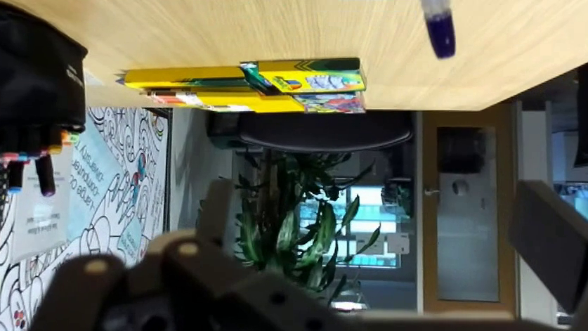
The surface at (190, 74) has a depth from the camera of 76.2 cm.
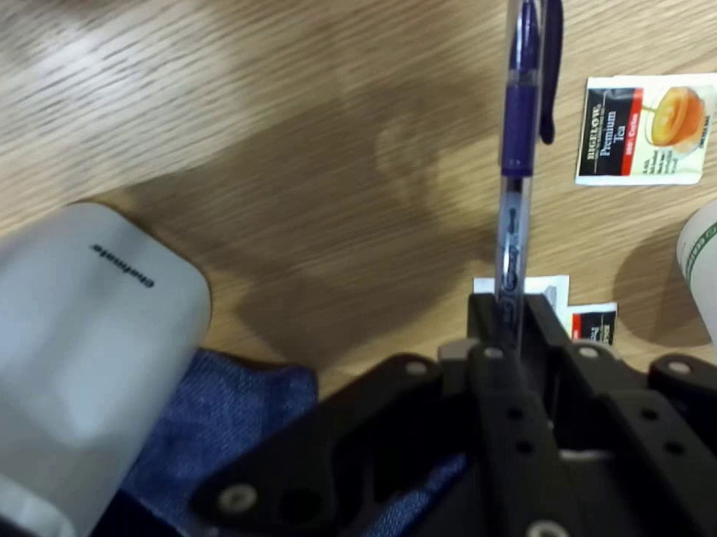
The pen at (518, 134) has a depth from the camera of 14.1 cm.
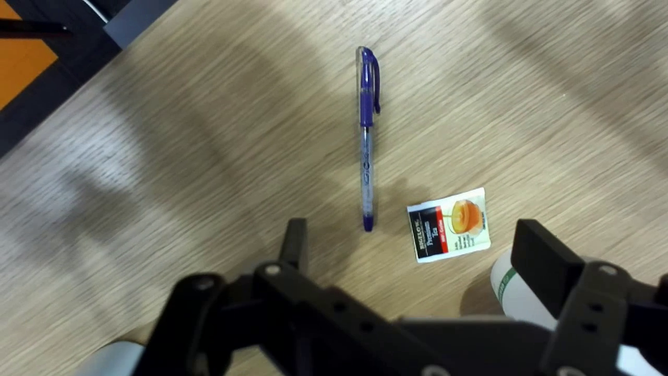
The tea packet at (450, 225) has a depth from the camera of 32.1 cm.
